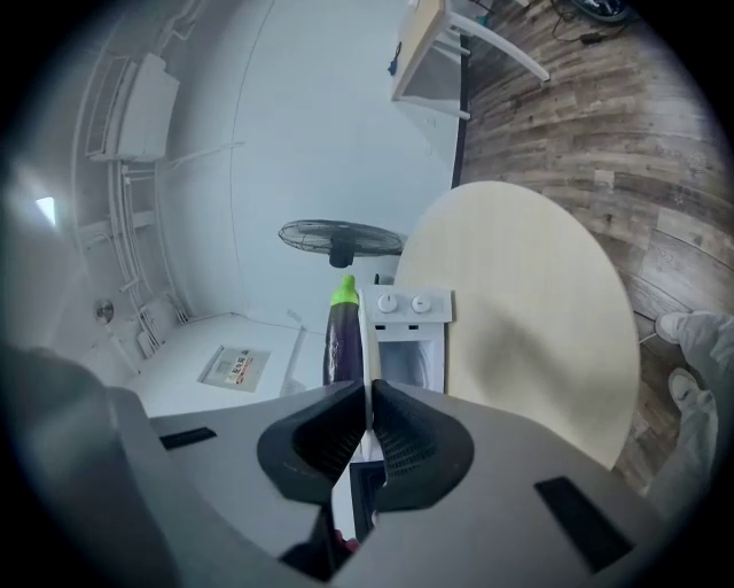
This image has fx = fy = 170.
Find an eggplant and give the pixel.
341,333
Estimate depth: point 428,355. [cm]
Maybe 43.5cm.
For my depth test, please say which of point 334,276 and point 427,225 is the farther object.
It's point 334,276.
